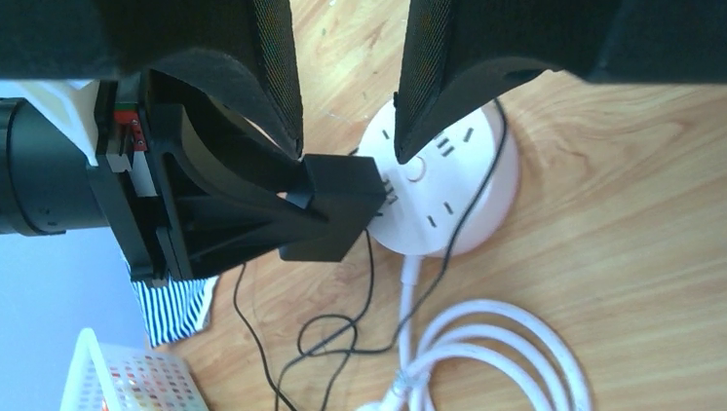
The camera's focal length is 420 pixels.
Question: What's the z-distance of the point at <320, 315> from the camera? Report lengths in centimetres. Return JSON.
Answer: {"estimate_cm": 33.3}

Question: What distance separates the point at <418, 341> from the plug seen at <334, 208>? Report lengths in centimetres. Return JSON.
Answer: {"estimate_cm": 10.4}

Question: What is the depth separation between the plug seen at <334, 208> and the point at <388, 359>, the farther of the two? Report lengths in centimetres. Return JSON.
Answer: {"estimate_cm": 5.1}

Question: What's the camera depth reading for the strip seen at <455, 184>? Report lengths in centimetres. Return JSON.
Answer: {"estimate_cm": 22.9}

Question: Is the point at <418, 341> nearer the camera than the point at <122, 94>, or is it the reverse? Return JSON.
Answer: {"estimate": "point at <122, 94>"}

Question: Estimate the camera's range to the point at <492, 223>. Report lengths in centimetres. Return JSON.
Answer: {"estimate_cm": 23.2}

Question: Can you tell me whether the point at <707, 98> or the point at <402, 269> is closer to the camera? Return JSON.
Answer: {"estimate": "point at <707, 98>"}

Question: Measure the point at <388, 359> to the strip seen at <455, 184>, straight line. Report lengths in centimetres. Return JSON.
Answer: {"estimate_cm": 13.0}

